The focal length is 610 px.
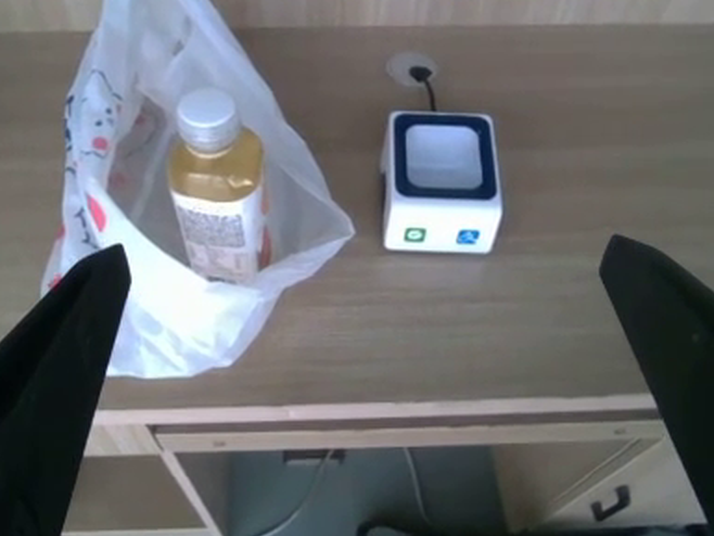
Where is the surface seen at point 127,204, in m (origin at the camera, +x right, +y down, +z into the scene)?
(-0.204, -0.054, 0.538)

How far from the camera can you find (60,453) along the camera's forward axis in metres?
0.096

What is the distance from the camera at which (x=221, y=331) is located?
15.99 inches

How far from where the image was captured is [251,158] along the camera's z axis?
40.5 centimetres

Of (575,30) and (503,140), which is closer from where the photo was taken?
(503,140)

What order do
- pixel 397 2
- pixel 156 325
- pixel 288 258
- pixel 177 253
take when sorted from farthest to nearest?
pixel 397 2, pixel 177 253, pixel 288 258, pixel 156 325

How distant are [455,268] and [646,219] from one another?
0.188 meters

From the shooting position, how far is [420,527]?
1073mm

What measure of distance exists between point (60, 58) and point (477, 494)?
940mm

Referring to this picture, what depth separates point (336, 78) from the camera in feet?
2.205

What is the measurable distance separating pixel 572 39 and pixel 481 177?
0.316 meters

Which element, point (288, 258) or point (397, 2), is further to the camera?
point (397, 2)

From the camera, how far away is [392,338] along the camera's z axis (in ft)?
1.616

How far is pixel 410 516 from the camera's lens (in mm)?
1082

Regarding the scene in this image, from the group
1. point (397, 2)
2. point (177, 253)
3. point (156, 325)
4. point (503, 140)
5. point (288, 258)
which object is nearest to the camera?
point (156, 325)

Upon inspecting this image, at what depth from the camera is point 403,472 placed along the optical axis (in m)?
1.128

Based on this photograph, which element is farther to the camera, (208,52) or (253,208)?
(208,52)

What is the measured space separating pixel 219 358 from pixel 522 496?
2.504ft

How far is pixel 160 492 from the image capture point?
0.963 meters

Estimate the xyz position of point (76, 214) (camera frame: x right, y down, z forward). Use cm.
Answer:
(-21.1, -4.0, 45.5)

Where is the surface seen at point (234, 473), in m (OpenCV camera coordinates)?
(-0.223, 0.372, 1.099)

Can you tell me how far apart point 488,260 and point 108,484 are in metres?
0.747

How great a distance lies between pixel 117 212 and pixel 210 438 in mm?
249
